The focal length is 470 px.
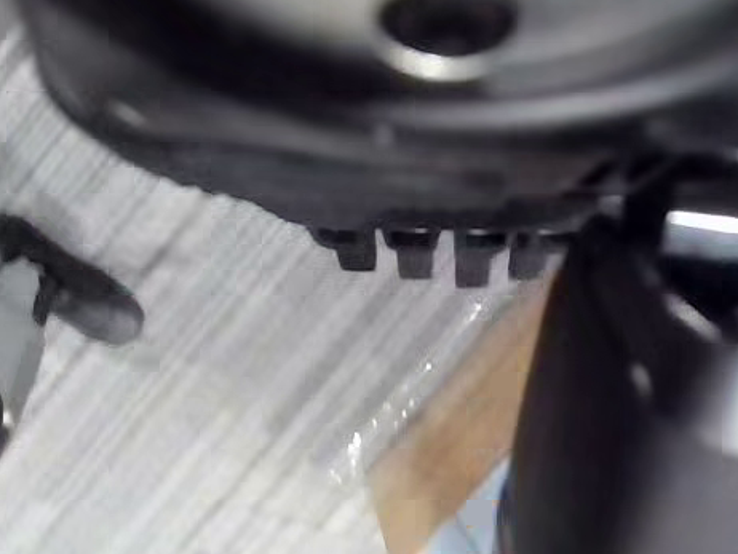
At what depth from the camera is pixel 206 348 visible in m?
0.711

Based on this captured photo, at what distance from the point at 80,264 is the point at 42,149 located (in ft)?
0.432

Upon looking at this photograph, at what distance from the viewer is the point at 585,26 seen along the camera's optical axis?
0.040m

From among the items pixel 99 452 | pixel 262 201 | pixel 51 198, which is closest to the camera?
pixel 262 201

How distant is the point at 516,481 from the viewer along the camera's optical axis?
0.236ft

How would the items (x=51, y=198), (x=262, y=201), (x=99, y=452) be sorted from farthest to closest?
(x=99, y=452)
(x=51, y=198)
(x=262, y=201)

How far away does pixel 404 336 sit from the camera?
0.798 metres

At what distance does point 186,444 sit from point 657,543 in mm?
824

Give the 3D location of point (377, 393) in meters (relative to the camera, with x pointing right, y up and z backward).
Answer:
(0.017, -0.208, -0.843)

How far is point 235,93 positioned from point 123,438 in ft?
2.658

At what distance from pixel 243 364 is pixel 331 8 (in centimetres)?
73.2

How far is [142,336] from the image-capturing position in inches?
26.77

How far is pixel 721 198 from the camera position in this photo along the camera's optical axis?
1.75 inches

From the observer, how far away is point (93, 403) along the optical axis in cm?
70.4

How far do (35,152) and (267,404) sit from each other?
44.2cm

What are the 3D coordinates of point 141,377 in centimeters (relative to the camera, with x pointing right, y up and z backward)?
(-30.9, -14.0, -70.5)

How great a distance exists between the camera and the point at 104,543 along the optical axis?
0.814 m

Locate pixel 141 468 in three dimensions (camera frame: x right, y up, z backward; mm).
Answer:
(-341, -293, -770)

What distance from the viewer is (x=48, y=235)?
605 mm

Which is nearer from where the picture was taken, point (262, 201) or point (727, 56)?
point (727, 56)

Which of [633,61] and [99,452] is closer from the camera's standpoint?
[633,61]

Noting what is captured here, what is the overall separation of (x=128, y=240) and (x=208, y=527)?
1.769ft

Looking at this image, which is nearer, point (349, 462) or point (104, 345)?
point (104, 345)
